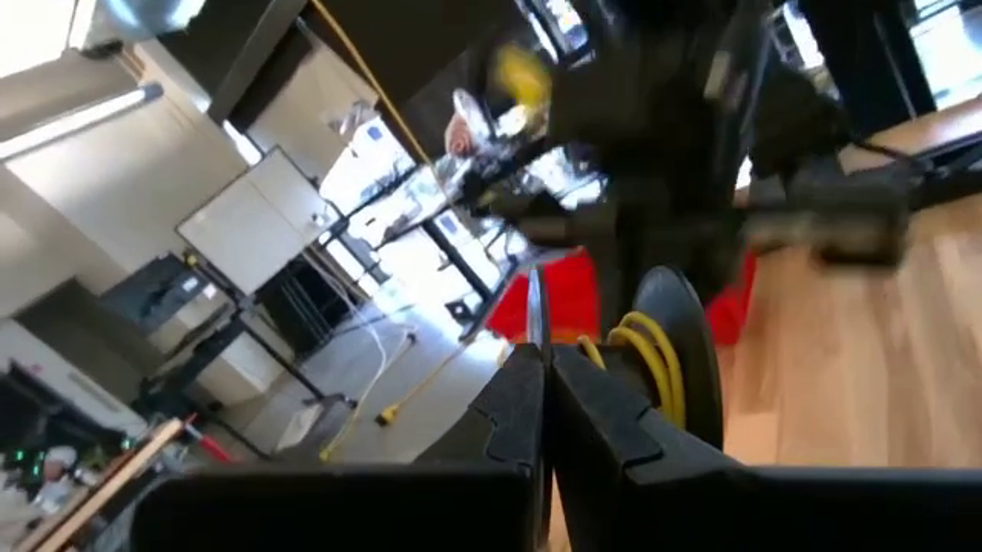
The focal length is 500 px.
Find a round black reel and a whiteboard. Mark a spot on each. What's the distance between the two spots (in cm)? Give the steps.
Round black reel: pixel (666, 299), depth ≈ 15.1 cm
Whiteboard: pixel (261, 221), depth ≈ 394.2 cm
Offset in the image plane ≈ 197.7 cm
Depth offset = 394.2 - 15.1 = 379.1 cm
Distance = √(offset in the image plane² + depth offset²) = √(197.7² + 379.1²) = 427.6 cm
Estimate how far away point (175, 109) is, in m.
4.11
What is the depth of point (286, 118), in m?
4.14
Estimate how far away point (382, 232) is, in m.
2.92
